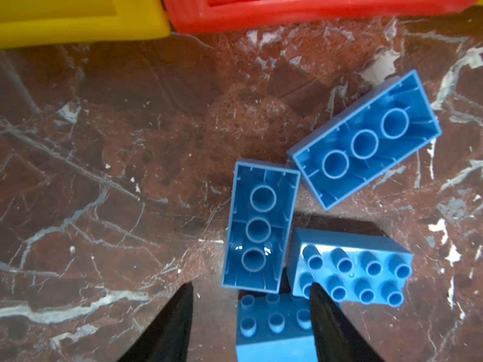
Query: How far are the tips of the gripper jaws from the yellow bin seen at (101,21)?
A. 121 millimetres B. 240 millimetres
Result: A
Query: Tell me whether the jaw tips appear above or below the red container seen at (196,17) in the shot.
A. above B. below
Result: B
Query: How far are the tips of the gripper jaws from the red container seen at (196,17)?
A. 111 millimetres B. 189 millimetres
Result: A
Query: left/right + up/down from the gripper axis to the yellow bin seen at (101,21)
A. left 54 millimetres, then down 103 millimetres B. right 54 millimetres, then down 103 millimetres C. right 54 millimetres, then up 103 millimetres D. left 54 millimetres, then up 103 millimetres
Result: D
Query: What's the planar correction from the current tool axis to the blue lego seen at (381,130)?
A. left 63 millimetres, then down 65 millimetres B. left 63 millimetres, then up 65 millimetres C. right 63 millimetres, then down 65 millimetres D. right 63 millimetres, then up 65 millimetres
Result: D
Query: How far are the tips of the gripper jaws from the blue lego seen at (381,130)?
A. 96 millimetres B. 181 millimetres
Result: A
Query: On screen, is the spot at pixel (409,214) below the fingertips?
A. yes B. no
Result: B
